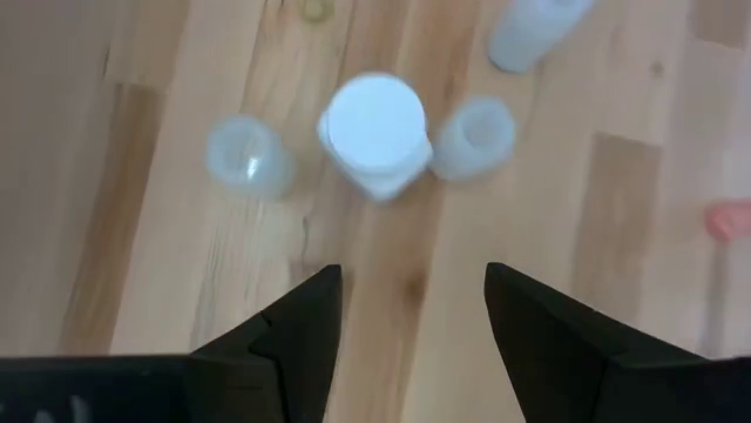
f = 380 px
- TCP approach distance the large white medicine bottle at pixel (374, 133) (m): 0.056
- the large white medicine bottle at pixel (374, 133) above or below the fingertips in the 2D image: above
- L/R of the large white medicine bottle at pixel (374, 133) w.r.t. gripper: left
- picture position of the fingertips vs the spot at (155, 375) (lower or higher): higher
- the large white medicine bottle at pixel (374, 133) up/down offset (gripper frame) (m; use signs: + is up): 0.035
